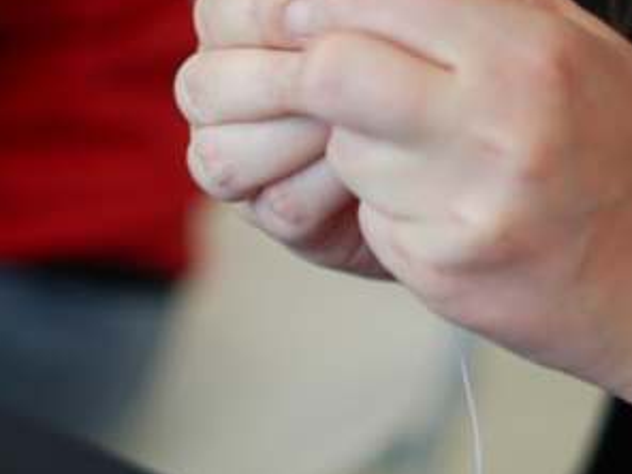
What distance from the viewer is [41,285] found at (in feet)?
3.89

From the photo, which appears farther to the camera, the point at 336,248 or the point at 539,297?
the point at 336,248

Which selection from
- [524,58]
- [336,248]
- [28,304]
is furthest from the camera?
[28,304]

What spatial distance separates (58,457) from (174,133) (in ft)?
1.81

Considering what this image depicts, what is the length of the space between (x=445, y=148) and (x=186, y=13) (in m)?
0.74

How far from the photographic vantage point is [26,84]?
1.20 m

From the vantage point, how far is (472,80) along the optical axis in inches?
20.7

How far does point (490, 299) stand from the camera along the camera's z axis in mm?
559

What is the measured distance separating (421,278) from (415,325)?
864 millimetres

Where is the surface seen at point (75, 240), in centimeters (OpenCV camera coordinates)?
(-17, 0, 117)

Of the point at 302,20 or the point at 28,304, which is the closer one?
the point at 302,20

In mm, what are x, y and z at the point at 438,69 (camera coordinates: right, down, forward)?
(37, -51, 529)

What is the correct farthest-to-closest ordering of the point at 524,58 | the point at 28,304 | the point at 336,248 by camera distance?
the point at 28,304 > the point at 336,248 > the point at 524,58

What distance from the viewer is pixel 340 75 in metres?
0.53

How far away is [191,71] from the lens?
0.61 meters

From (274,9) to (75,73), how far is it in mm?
632

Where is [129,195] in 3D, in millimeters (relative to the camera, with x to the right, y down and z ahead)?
(-131, -30, 1195)

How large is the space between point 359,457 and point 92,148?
13.1 inches

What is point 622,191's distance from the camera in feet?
1.81

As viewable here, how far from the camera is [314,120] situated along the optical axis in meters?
0.58

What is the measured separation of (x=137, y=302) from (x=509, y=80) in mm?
723

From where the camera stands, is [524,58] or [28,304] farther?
[28,304]

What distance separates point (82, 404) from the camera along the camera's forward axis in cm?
118
